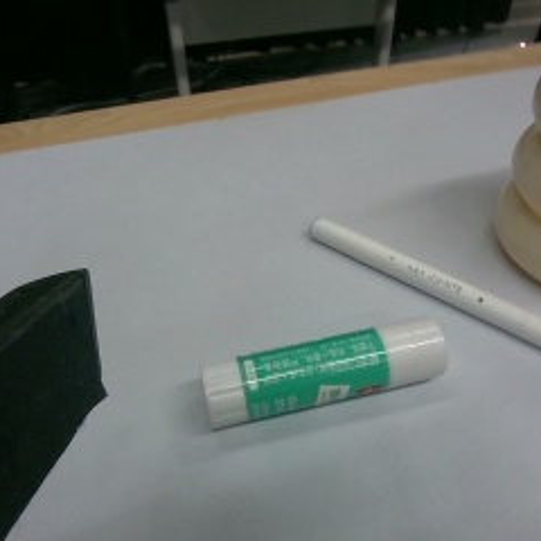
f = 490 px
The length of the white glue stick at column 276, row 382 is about 3.7 in.
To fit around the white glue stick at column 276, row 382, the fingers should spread 1.0 in.
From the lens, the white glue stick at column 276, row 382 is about 7.2 in away.
